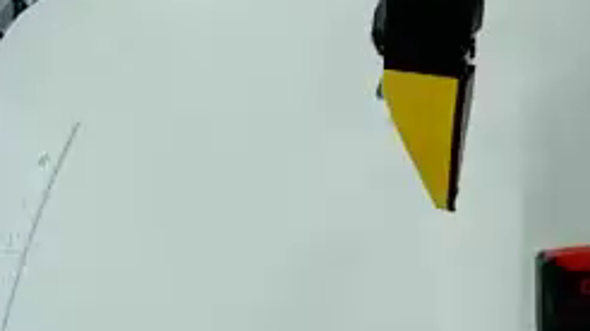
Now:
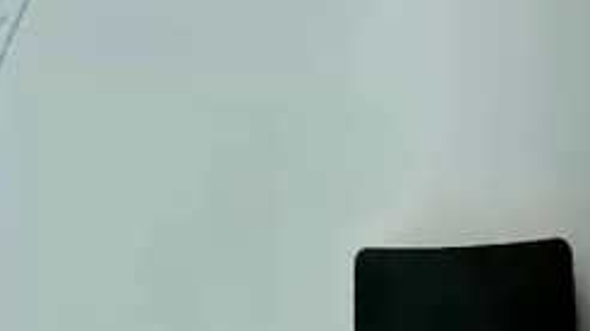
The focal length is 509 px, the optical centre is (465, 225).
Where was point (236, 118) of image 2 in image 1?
[208, 282]
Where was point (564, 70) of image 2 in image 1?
[425, 257]
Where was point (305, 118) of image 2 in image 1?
[252, 287]
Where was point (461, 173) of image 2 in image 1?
out of view
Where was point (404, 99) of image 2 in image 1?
[315, 278]
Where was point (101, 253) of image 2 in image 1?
out of view
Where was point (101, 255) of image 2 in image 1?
out of view
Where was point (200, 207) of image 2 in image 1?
out of view
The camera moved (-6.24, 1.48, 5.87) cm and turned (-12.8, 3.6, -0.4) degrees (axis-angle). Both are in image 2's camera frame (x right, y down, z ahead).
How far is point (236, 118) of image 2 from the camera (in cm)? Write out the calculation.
In image 1: (208, 282)
Lens distortion: too large to triangulate
Depth ≈ 16.7 cm
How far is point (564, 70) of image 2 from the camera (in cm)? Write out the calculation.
In image 1: (425, 257)
Lens distortion: too large to triangulate
Depth ≈ 15.5 cm
